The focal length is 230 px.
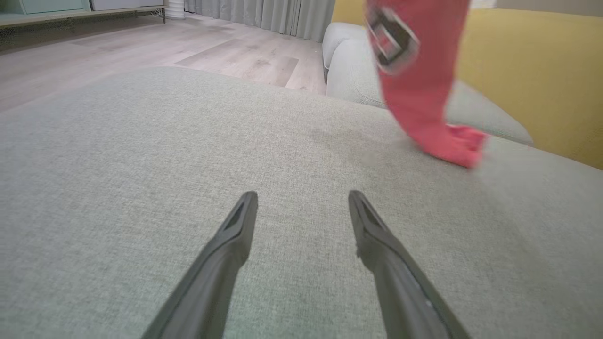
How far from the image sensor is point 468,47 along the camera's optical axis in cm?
108.7

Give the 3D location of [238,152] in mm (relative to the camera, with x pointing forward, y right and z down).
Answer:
(213, -59, -26)

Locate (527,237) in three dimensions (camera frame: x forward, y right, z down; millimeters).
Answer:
(197, 201, 51)

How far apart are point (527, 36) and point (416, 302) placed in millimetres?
1180

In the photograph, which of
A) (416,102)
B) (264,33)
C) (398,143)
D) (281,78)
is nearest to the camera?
(416,102)

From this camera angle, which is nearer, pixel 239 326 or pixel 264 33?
pixel 239 326

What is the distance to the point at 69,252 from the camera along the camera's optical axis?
4.99 inches

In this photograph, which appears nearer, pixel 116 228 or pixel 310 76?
pixel 116 228

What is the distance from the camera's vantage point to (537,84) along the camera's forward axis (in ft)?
2.28

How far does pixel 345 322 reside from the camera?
12.8cm

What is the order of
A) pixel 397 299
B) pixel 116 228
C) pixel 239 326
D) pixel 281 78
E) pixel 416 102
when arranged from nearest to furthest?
pixel 397 299
pixel 239 326
pixel 116 228
pixel 416 102
pixel 281 78

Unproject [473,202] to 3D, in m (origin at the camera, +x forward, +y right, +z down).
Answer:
(0.219, 0.165, 0.021)

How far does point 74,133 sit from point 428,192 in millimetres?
334

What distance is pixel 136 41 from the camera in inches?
64.73

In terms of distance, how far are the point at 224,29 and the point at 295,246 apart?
10.326ft

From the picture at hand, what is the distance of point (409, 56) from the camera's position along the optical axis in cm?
21.8

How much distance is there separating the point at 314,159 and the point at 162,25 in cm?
284.8

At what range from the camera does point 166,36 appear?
6.217ft

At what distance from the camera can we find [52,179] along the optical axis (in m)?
0.16

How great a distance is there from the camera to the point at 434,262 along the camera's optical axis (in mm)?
163

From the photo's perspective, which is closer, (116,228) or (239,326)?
(239,326)

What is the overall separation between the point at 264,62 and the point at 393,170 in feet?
6.25

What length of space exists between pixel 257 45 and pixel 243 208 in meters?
2.64
